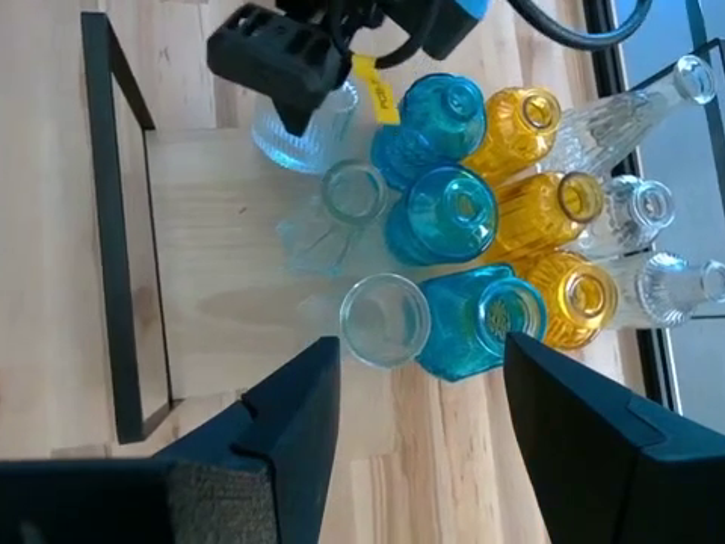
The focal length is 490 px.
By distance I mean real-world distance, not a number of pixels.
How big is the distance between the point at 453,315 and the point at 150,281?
226mm

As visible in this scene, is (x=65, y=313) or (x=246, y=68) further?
(x=65, y=313)

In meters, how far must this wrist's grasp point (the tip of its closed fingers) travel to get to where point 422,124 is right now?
0.245

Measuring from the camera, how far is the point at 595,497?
6.8 centimetres

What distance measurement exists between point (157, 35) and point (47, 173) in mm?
148

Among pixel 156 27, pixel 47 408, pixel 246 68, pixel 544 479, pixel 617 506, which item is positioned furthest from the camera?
pixel 156 27

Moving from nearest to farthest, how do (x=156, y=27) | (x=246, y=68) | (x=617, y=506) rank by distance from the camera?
1. (x=617, y=506)
2. (x=246, y=68)
3. (x=156, y=27)

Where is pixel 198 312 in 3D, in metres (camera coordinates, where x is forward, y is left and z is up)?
(0.357, 0.118, -0.029)

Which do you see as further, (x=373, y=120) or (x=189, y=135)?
(x=373, y=120)

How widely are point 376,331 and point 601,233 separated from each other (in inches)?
8.99

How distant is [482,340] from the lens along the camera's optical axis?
0.905 feet

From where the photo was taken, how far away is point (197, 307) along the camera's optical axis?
1.172ft

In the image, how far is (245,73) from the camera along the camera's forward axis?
22.2 centimetres

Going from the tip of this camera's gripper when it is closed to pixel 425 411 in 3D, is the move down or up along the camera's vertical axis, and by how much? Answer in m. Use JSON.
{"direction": "down", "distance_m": 0.107}

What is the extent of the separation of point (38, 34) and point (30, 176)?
0.118 metres

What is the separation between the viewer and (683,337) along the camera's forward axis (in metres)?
1.564

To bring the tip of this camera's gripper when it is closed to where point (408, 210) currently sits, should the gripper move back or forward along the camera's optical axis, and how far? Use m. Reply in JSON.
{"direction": "forward", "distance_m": 0.220}

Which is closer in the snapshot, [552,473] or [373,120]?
[552,473]

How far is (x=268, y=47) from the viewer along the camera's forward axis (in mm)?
218

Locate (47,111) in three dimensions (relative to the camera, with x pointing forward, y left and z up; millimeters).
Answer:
(390, 248, 127)

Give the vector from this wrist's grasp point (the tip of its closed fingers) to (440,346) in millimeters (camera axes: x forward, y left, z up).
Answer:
(192, -34, -27)

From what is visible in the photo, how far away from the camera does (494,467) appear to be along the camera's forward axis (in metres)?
0.448

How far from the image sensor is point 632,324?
37.3cm

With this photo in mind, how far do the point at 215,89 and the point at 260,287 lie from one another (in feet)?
0.611

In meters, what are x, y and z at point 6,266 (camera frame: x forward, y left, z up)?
(0.369, 0.264, 0.004)

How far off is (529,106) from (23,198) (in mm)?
382

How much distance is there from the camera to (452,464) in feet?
1.438
